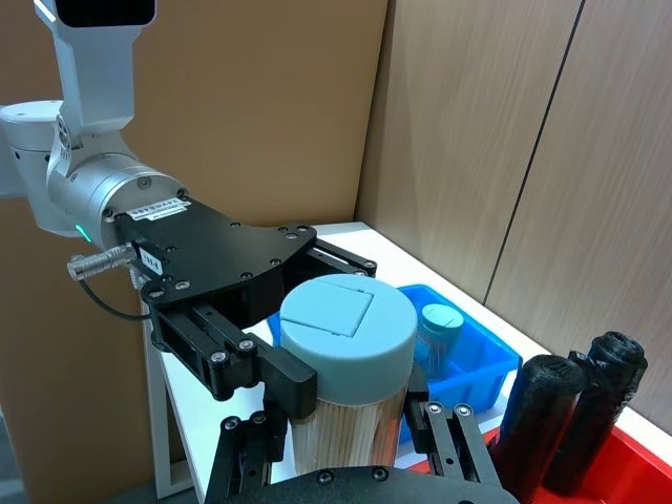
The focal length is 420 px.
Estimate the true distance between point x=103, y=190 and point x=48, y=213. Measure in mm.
92 millimetres
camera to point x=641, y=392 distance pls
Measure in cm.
49.8 centimetres
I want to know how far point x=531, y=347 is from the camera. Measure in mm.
603 millimetres
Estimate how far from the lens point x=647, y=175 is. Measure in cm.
46.7 centimetres
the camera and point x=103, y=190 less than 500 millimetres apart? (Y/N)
Y
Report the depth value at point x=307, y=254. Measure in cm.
20.2 centimetres
